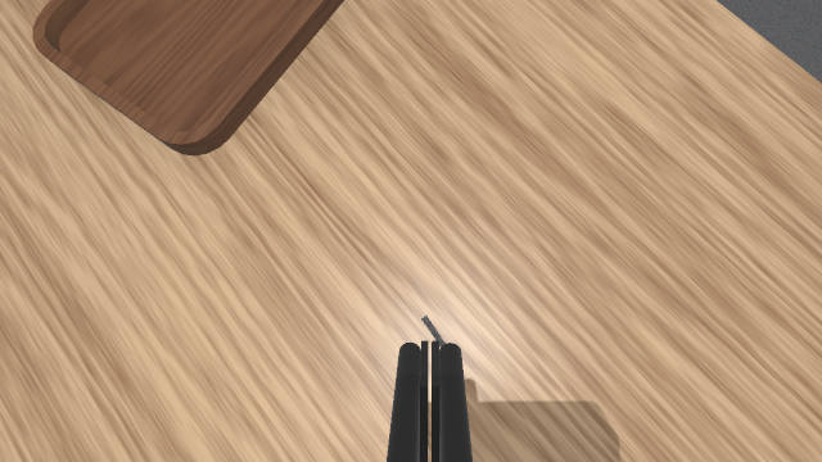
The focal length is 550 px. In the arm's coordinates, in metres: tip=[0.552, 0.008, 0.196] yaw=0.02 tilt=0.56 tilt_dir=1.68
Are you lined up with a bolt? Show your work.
Bolt: pixel (433, 330)
Spot straight below the gripper: (444, 381)
Offset right in the image ≈ -0.005 m
Offset up in the image ≈ 0.021 m
Image right, in the arm's axes = (cos(yaw), sin(yaw)) = (cos(0.02), sin(0.02)) = (1.000, 0.020)
Image up, in the arm's axes = (-sin(yaw), cos(yaw)) = (-0.020, 1.000)
Move = offset right * image right + offset up * image up = -0.005 * (1.000, 0.020) + 0.021 * (-0.020, 1.000) = (-0.005, 0.021) m
Goal = tip + move = (0.552, 0.008) + (-0.005, 0.021) = (0.547, 0.029) m
Distance to move = sqrt((-0.005)^2 + 0.021^2) = 0.022 m
Lined up (within 0.02 m)? 0.022 >= 0.02, so no
